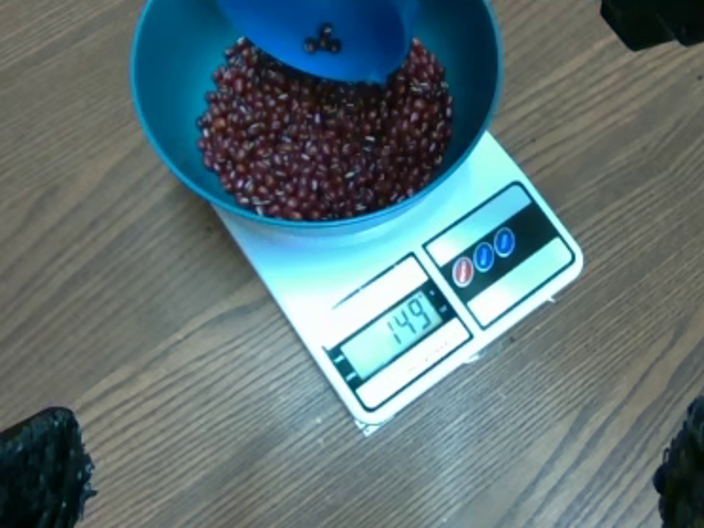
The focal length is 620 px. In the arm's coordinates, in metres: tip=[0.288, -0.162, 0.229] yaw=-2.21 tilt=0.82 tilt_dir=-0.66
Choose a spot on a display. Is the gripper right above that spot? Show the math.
Display: at (411, 318)
Spot straight below the gripper: (373, 454)
Error right in the picture: about 0.018 m
Error up in the picture: about 0.066 m
Picture right, in the arm's axes = (cos(yaw), sin(yaw)) = (cos(-2.21), sin(-2.21)) = (-0.597, -0.803)
Picture up, in the arm's axes = (-sin(yaw), cos(yaw)) = (0.803, -0.597)
Move = error right * picture right + error up * picture up = 0.018 * (-0.597, -0.803) + 0.066 * (0.803, -0.597) = (0.042, -0.054) m
Target = tip + move = (0.288, -0.162) + (0.042, -0.054) = (0.330, -0.216) m
Length of the move = sqrt(0.042^2 + (-0.054)^2) = 0.068 m
Lined up (within 0.02 m)? 0.068 >= 0.02, so no
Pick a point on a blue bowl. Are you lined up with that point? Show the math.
Blue bowl: at (184, 29)
Spot straight below the gripper: (373, 454)
Error right in the picture: about -0.098 m
Error up in the picture: about 0.196 m
Picture right, in the arm's axes = (cos(yaw), sin(yaw)) = (cos(-2.21), sin(-2.21)) = (-0.597, -0.803)
Picture up, in the arm's axes = (-sin(yaw), cos(yaw)) = (0.803, -0.597)
Move = error right * picture right + error up * picture up = -0.098 * (-0.597, -0.803) + 0.196 * (0.803, -0.597) = (0.216, -0.038) m
Target = tip + move = (0.288, -0.162) + (0.216, -0.038) = (0.504, -0.200) m
Length of the move = sqrt(0.216^2 + (-0.038)^2) = 0.219 m
Lined up (within 0.02 m)? 0.219 >= 0.02, so no
